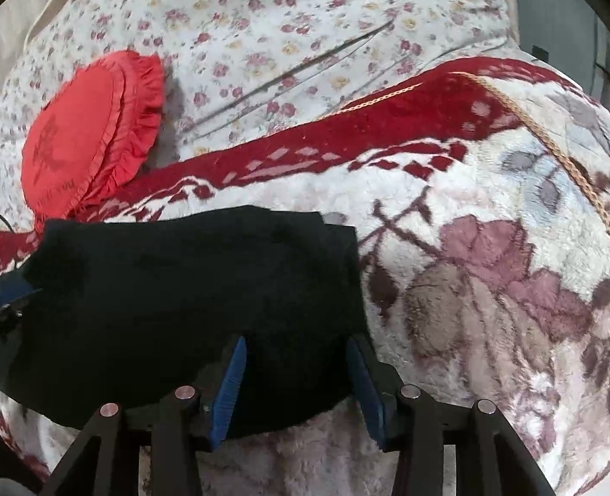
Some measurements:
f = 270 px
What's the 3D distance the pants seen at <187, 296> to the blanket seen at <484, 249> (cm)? 19.3
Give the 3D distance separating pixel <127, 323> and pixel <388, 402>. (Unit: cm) 13.6
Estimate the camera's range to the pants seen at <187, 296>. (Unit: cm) 13.2
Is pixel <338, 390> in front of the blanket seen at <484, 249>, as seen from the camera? yes
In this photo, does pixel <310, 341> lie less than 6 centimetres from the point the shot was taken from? no
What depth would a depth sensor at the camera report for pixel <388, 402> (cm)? 6.9
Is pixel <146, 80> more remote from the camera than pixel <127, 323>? yes
